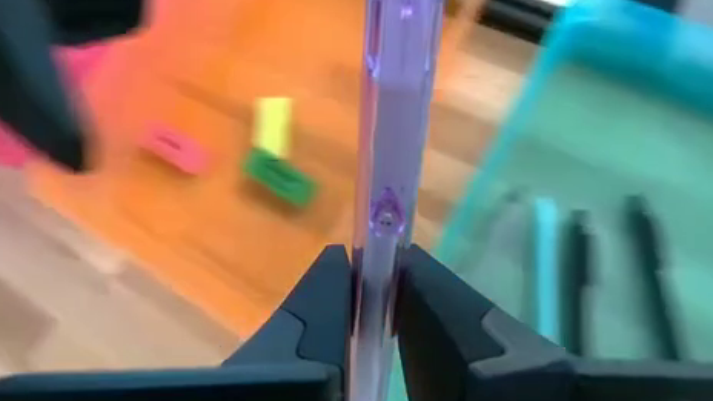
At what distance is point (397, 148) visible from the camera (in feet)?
0.266

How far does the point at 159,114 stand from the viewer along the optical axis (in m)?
0.358

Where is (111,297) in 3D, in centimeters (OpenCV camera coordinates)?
(-16.5, 6.5, 32.6)

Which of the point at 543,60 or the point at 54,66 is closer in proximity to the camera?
the point at 54,66

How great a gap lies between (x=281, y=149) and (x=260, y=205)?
4.0 centimetres

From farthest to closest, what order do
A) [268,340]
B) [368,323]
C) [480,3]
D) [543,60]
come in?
1. [480,3]
2. [543,60]
3. [368,323]
4. [268,340]

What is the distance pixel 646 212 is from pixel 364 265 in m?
0.266

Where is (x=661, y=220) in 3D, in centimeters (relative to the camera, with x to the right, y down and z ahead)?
(17.7, 1.1, 29.8)

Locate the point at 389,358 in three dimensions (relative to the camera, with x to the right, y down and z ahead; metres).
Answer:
(0.006, 0.031, 0.100)

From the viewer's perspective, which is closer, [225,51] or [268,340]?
[268,340]

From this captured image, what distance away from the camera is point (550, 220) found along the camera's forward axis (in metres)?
0.305

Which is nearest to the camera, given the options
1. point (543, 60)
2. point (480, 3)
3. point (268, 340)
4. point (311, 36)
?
point (268, 340)

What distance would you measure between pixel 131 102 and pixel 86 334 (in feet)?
0.538

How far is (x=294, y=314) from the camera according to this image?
0.073m

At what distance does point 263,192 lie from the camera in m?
0.333

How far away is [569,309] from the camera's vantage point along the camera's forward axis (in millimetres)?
291

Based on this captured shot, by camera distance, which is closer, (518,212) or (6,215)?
(518,212)

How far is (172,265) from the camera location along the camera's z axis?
327 mm

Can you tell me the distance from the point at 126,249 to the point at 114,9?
0.707 ft

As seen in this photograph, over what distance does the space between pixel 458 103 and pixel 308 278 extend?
0.270 metres

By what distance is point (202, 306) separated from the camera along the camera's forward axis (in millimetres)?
318

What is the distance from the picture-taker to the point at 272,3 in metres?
0.373
